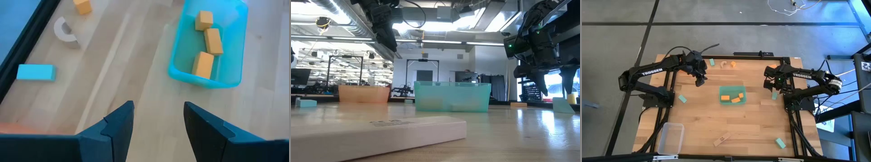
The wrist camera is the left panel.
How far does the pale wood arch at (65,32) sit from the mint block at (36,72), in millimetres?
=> 98 mm
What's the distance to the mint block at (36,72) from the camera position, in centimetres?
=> 27.6 cm
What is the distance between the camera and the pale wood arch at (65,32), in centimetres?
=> 29.9 cm
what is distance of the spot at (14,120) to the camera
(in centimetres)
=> 26.4 cm
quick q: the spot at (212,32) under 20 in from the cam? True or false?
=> True
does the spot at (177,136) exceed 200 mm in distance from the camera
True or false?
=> True
